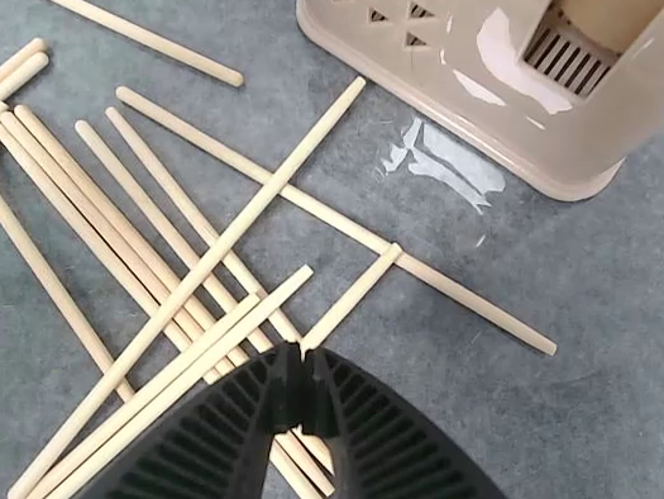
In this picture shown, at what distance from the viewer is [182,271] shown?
0.712ft

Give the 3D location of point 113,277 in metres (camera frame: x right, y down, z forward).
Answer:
(-0.083, 0.011, 0.218)

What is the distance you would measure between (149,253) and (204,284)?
2.4cm

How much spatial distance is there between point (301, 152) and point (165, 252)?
0.07 metres

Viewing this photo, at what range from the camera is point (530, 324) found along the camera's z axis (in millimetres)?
208

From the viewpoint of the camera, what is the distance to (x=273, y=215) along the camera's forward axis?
22.1cm

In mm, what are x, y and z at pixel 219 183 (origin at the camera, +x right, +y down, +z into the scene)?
(-44, -26, 226)

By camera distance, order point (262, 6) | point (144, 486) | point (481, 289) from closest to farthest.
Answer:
1. point (144, 486)
2. point (481, 289)
3. point (262, 6)

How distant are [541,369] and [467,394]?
29 mm

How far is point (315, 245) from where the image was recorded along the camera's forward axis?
8.59 inches

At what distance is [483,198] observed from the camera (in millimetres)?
220

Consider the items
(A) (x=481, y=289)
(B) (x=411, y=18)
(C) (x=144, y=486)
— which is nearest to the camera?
(C) (x=144, y=486)

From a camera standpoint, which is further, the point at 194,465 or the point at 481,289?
the point at 481,289

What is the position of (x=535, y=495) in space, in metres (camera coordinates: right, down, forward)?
(0.071, 0.085, 0.194)

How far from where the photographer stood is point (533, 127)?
19.3cm

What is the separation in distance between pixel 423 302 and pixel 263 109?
3.92 inches

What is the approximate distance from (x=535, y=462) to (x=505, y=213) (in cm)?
9.1

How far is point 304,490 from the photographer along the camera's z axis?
19.5cm

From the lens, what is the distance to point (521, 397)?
202mm

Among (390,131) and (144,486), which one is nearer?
(144,486)

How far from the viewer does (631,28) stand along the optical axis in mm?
139

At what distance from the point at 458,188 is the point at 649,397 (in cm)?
10.2
